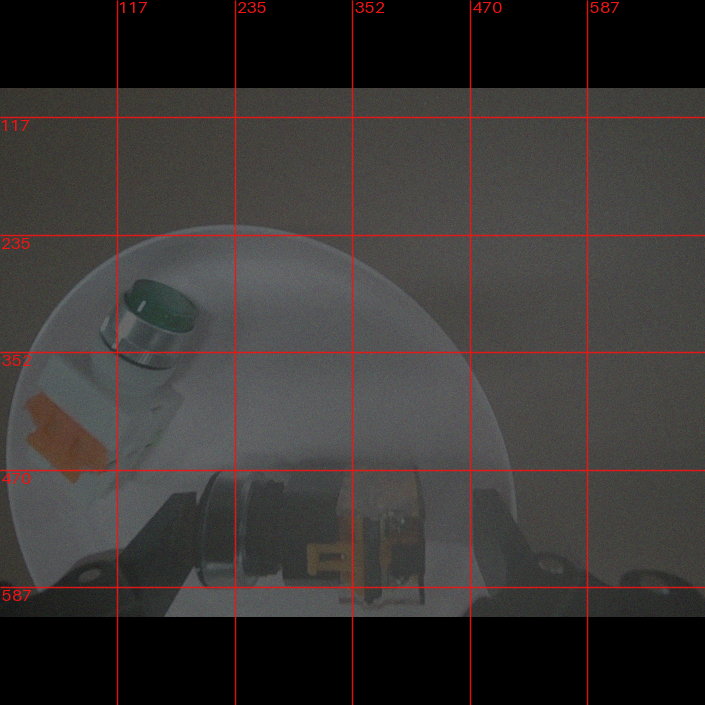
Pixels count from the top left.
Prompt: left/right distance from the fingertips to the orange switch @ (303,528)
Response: Probably 0.8 cm to the left.

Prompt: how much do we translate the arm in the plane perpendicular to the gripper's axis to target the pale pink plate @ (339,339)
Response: Move the gripper 0.2 cm to the right and 5.5 cm up.

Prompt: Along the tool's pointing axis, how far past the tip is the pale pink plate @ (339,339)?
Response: Roughly 0.7 cm.

